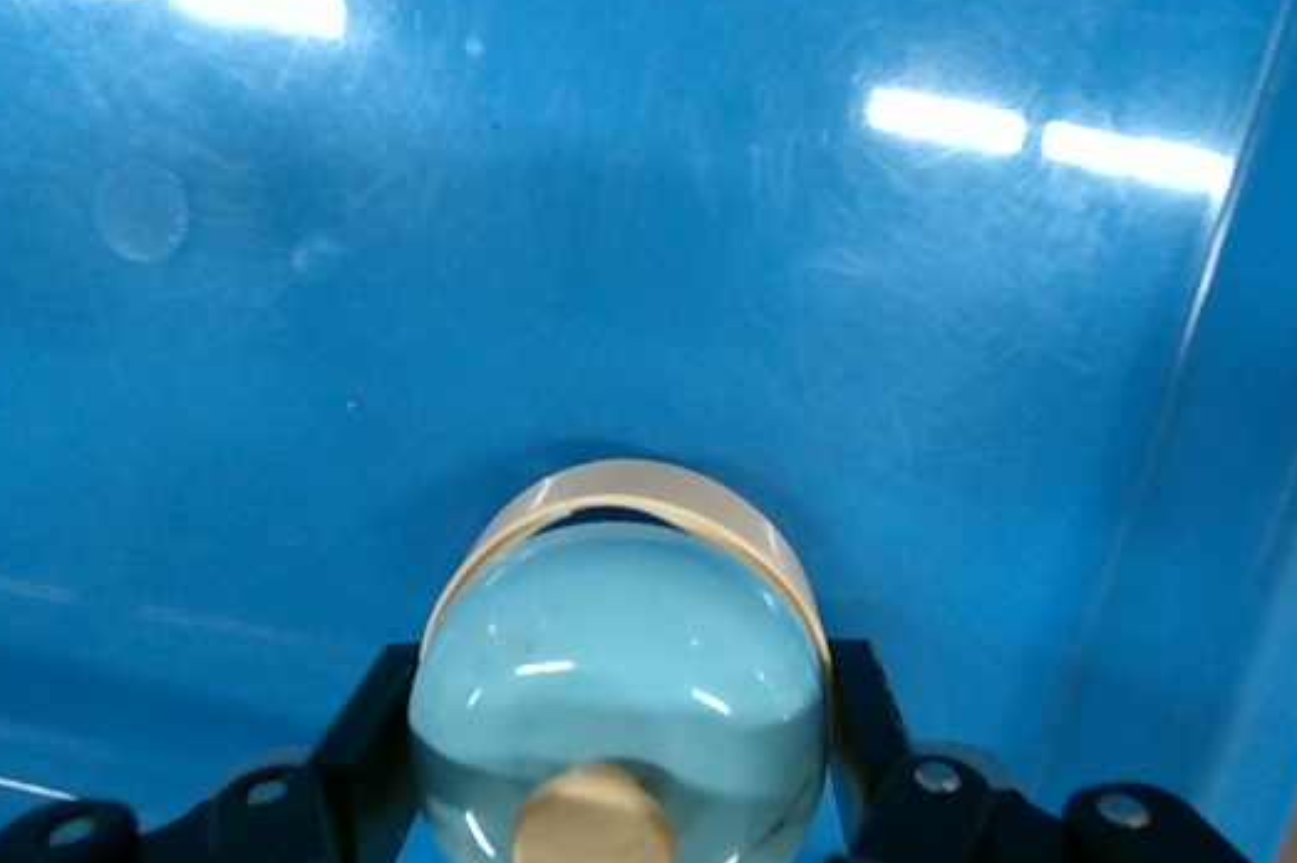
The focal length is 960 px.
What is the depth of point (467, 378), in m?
0.161
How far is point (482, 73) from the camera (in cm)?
15.2
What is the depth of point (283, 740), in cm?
17.2
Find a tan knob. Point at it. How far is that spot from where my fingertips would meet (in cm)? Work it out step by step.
Where the fingertips would meet: at (627, 680), depth: about 16.4 cm
Tan knob: at (593, 836), depth: about 11.4 cm
Ahead = object depth - fingertip depth = 11.4 - 16.4 = -5.0 cm
Right of the fingertips: about -0.1 cm
Down from the fingertips: about 0.1 cm
Distance = sqrt(ahead^2 + right^2 + down^2) = sqrt((-5.0)^2 + (-0.1)^2 + 0.1^2) = 5.0 cm
